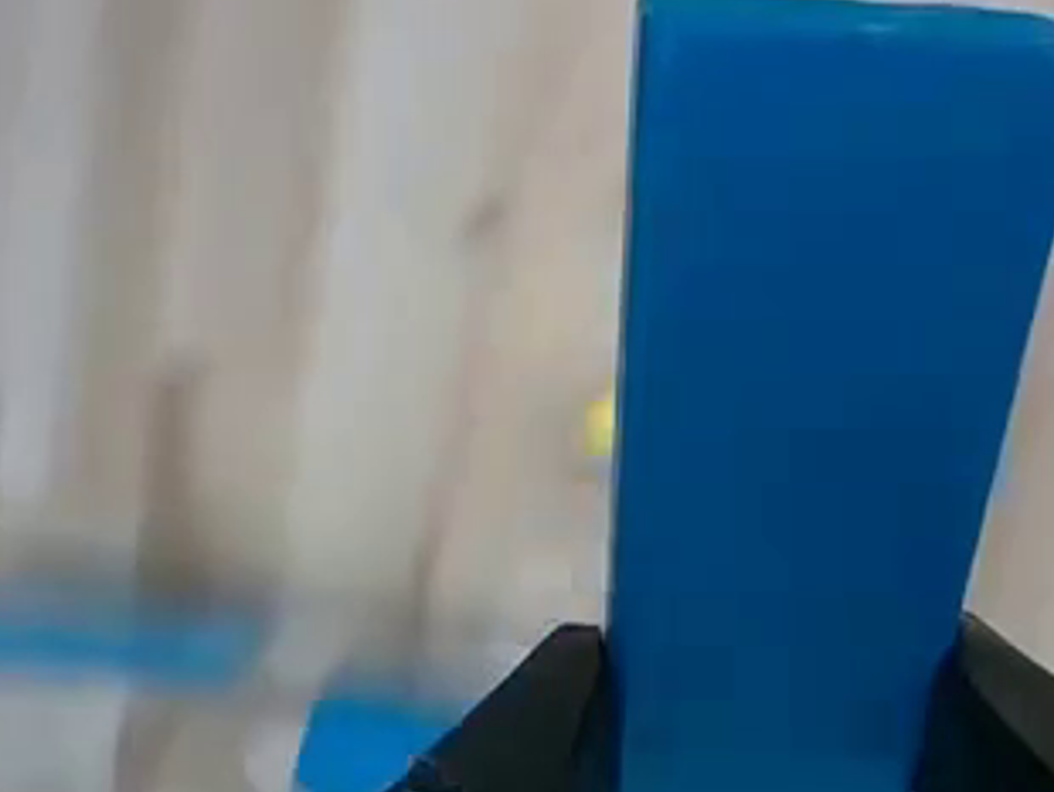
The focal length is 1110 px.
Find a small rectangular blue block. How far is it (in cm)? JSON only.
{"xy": [858, 127], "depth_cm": 7.3}
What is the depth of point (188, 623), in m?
0.314
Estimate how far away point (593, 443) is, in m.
0.296
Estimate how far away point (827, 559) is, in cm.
9.0
